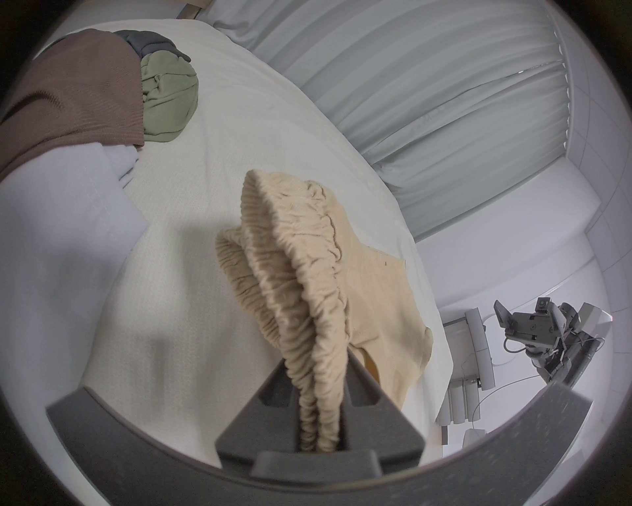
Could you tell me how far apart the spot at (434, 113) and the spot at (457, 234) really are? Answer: 140.0 cm
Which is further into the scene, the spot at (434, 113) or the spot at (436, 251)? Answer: the spot at (436, 251)
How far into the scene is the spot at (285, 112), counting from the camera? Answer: 35.1 cm
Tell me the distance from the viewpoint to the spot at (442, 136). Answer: 92.5 cm
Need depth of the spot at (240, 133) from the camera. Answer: 19.2 cm
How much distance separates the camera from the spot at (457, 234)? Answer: 163.7 cm
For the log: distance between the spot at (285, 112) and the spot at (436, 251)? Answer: 211.7 cm
